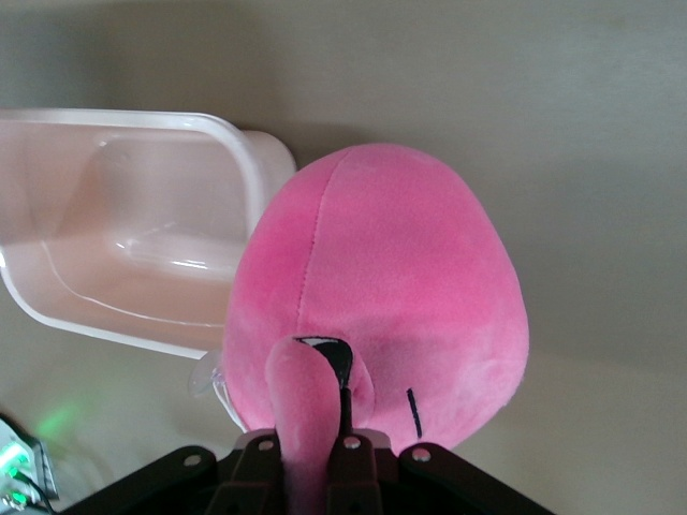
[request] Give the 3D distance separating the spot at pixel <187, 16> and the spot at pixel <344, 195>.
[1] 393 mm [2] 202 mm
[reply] 1
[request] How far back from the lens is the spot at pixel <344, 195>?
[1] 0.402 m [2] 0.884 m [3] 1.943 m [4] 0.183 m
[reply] 4
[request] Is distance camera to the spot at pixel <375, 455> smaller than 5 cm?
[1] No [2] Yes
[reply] 1
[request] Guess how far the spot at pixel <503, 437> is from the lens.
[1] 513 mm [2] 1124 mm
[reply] 1
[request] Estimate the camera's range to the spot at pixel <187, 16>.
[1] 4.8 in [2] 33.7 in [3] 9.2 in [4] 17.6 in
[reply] 4
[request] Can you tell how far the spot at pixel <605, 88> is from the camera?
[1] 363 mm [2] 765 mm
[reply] 1
